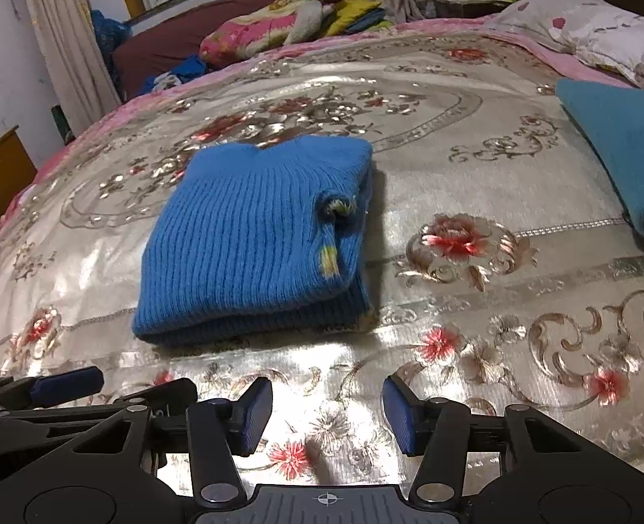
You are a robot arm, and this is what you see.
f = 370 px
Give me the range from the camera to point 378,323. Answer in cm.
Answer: 22.2
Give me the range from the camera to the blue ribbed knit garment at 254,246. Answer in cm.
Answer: 22.6
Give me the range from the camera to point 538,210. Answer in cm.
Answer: 26.4
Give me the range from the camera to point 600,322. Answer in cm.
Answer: 18.0
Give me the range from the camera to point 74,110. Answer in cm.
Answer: 187.9
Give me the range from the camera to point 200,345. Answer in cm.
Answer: 24.1
